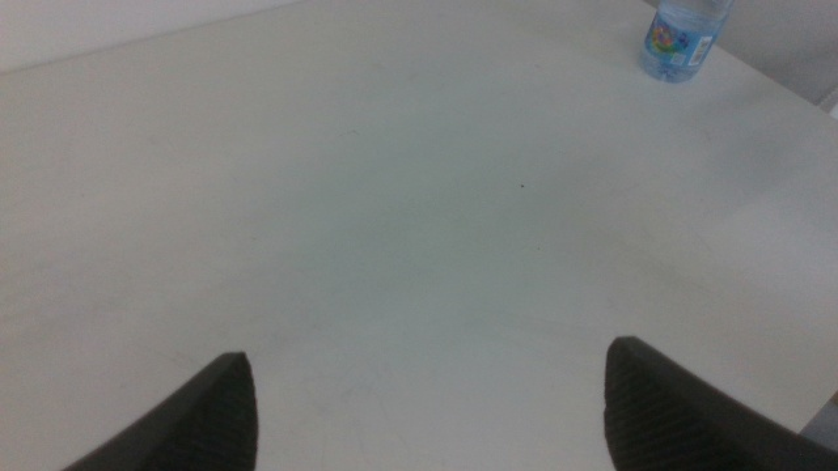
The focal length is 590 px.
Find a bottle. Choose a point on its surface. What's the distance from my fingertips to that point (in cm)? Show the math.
Where the fingertips would meet: at (438, 389), depth ≈ 11.9 cm
Bottle: at (688, 21), depth ≈ 57.6 cm
Forward = object depth - fingertip depth = 57.6 - 11.9 = 45.7 cm
Right of the fingertips ≈ 25.6 cm
Down from the fingertips ≈ -23.8 cm
Distance = √(forward² + right² + down²) = √(45.7² + 25.6² + (-23.8)²) = 57.5 cm
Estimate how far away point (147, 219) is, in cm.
45.3
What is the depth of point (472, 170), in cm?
52.3
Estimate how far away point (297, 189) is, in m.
0.49
